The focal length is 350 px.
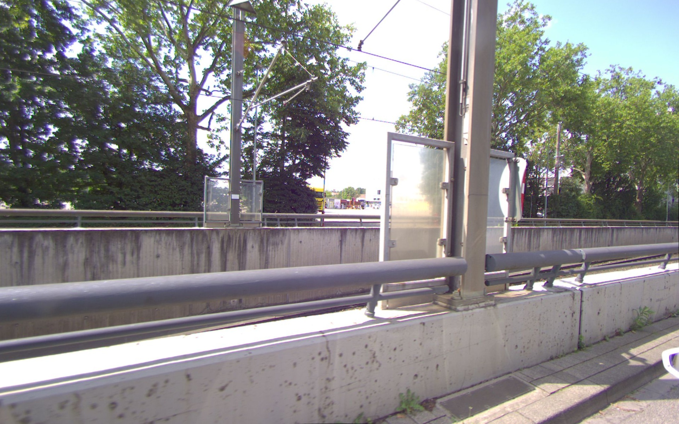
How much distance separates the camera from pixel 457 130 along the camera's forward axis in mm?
2910

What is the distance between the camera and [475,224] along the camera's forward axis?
9.22 feet

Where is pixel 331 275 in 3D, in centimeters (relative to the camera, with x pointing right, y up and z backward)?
(-35, -189, -1114)

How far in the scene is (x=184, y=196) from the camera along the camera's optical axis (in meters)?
18.4

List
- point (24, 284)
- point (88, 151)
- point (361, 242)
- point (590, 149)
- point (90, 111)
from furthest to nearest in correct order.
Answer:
point (590, 149)
point (90, 111)
point (88, 151)
point (361, 242)
point (24, 284)

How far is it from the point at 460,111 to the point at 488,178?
74 cm

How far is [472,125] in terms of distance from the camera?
273cm

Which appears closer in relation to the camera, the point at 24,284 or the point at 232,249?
the point at 24,284

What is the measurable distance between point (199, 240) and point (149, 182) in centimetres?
1081

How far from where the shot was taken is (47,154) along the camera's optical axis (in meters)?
16.8

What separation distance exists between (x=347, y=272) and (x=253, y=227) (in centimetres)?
349

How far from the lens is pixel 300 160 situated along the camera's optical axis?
22056 millimetres

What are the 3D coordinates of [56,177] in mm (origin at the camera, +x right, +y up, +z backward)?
(-13227, 1671, -16146)

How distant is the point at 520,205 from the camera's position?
3140 mm

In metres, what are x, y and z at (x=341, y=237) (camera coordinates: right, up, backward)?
(-0.01, -0.72, -11.24)

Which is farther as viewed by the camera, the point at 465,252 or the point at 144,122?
the point at 144,122

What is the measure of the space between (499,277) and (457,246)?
0.86 metres

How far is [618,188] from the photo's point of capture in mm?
44370

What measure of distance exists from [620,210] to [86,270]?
57066 millimetres

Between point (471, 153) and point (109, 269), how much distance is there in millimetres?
8467

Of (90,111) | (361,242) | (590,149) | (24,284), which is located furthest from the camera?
(590,149)

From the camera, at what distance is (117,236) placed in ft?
26.5
